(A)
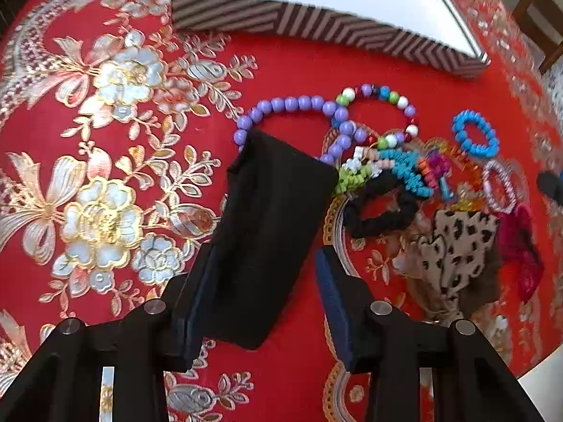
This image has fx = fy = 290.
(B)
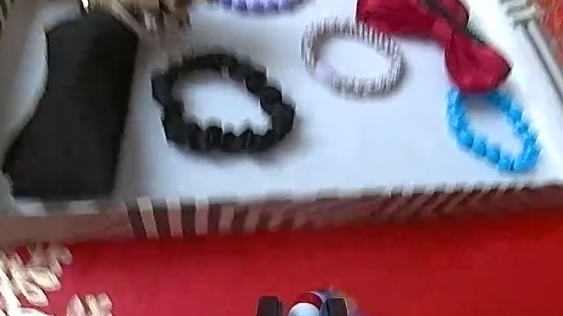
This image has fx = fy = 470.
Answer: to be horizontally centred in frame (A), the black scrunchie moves left.
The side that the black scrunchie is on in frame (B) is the left.
